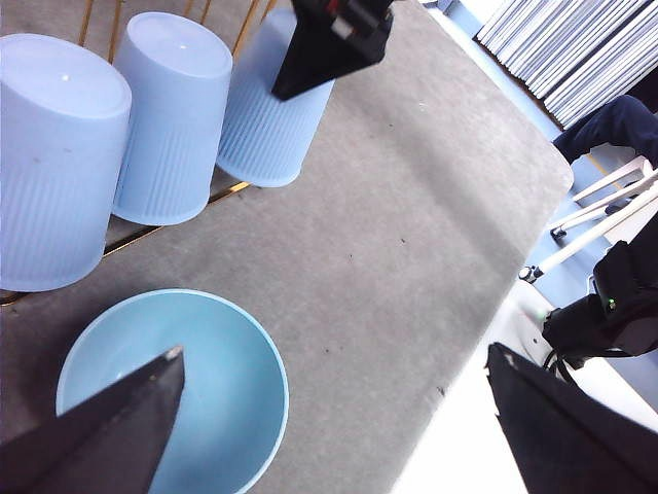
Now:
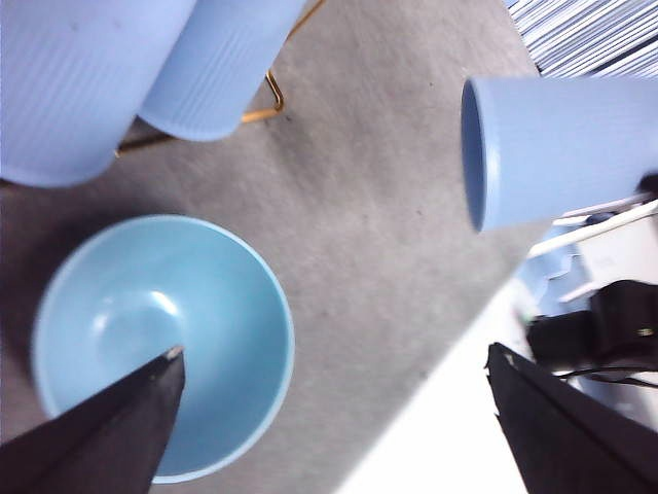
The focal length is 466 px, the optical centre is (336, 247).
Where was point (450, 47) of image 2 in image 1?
[403, 89]
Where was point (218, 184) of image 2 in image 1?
[205, 258]
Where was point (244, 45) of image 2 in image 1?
[185, 138]
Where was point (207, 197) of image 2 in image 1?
[196, 270]
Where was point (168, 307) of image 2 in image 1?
hidden
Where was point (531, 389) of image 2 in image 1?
on the gripper
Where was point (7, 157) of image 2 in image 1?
[11, 273]
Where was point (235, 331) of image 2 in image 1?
[238, 380]
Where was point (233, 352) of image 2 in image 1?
[239, 399]
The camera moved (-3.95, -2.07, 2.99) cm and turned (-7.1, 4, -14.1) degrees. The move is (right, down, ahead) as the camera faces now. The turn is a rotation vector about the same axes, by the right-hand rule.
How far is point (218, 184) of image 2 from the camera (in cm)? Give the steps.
In image 1: (205, 258)
Lens distortion: small
Without the rotation = (205, 258) rotated by (7.1, -4, 14.1) degrees = (177, 163)
Shift in x = 177 - 218 = -41 px
Pixels from centre = 177 - 336 = -159 px
Depth = (focal length × move right - pixels from centre × move ahead) / shift = (466 × (-3.95) - (-159) × 2.99) / (-41) = (-1840.7 - (-475.41)) / (-41) = -1365.29 / (-41) = 33.3 cm
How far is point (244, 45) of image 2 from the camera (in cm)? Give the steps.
In image 1: (185, 138)
Lens distortion: small
Without the rotation = (185, 138) rotated by (7.1, -4, 14.1) degrees = (182, 31)
Shift in x = 182 - 244 = -62 px
Pixels from centre = 182 - 336 = -154 px
Depth = (focal length × move right - pixels from centre × move ahead) / shift = (466 × (-3.95) - (-154) × 2.99) / (-62) = (-1840.7 - (-460.46)) / (-62) = -1380.24 / (-62) = 22.3 cm
